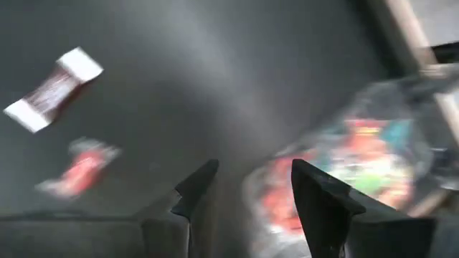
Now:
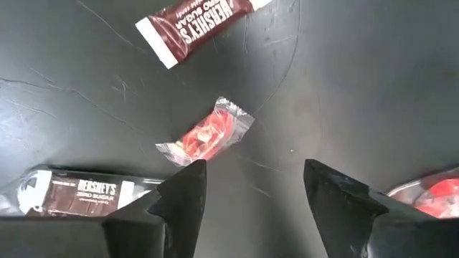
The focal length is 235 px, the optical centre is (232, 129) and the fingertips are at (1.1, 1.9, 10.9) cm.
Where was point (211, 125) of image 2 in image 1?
[87, 159]
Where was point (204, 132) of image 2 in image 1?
[84, 164]
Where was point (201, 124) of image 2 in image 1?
[76, 161]
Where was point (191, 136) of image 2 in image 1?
[73, 170]
